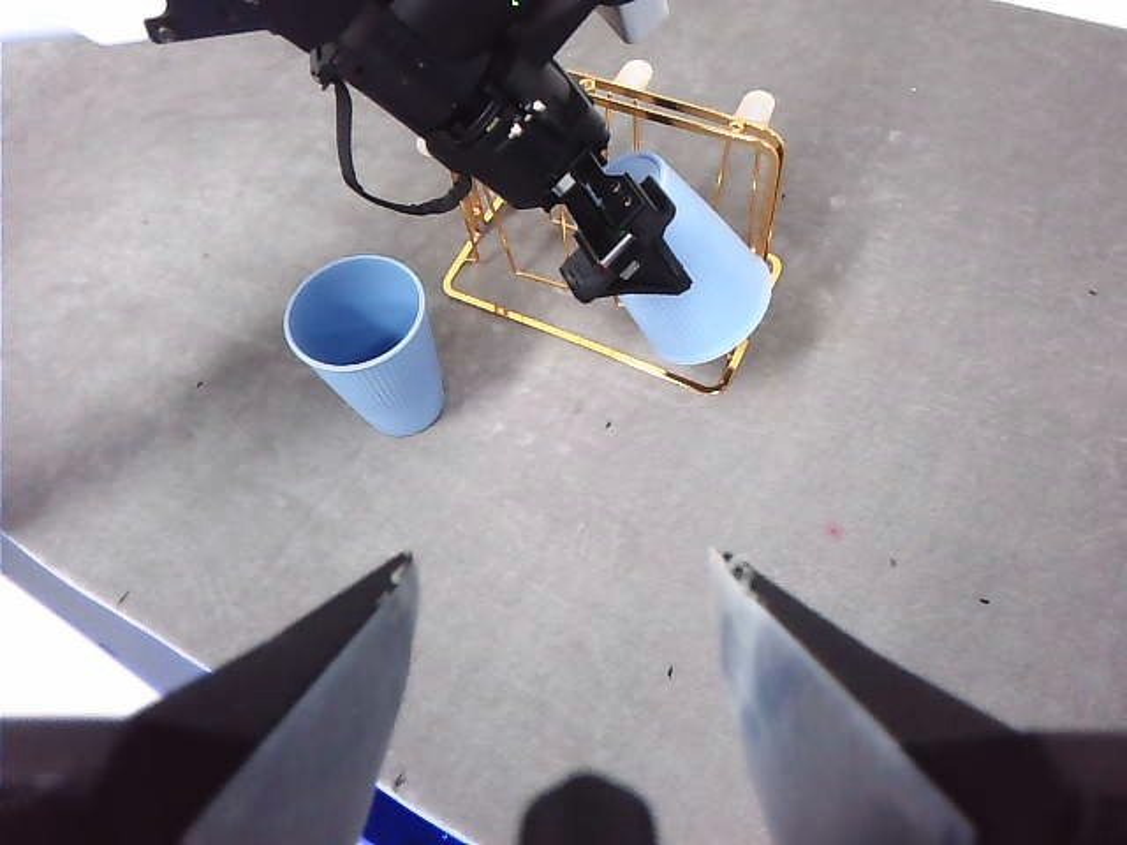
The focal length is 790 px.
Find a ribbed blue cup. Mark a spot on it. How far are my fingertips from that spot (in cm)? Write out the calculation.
Where the fingertips would meet: at (584, 610), depth ≈ 12.3 cm
Ribbed blue cup: at (358, 324), depth ≈ 52.1 cm
Ahead = object depth - fingertip depth = 52.1 - 12.3 = 39.8 cm
Right of the fingertips ≈ -14.5 cm
Down from the fingertips ≈ -9.2 cm
Total distance = sqrt(ahead^2 + right^2 + down^2) = sqrt(39.8^2 + (-14.5)^2 + (-9.2)^2) = 43.3 cm
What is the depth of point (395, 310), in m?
0.512
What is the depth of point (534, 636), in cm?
47.5
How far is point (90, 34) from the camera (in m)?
0.295
